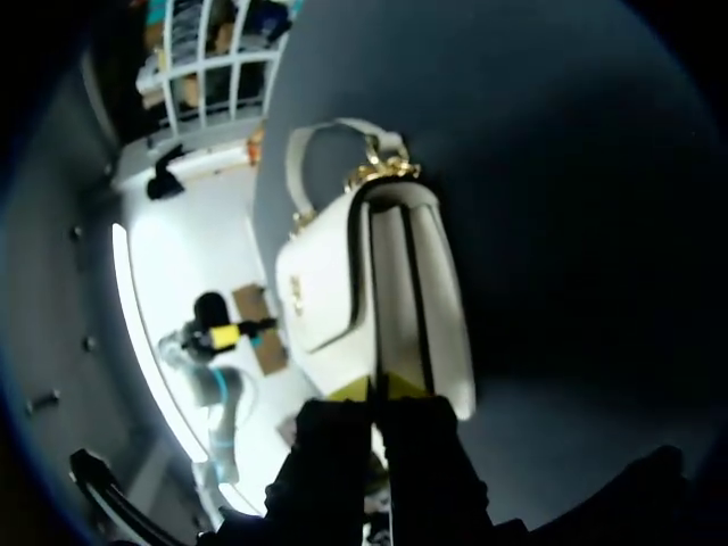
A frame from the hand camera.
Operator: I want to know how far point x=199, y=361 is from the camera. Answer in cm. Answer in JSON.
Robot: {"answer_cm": 35.0}
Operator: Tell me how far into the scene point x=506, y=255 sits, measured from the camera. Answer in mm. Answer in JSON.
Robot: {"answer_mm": 86}
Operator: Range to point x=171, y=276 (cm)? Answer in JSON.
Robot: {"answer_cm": 193.9}
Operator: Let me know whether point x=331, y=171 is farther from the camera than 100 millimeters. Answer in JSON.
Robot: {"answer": true}
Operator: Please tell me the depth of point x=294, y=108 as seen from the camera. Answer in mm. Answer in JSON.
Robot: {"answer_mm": 214}
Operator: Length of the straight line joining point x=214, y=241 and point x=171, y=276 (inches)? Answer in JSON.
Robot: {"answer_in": 25.7}
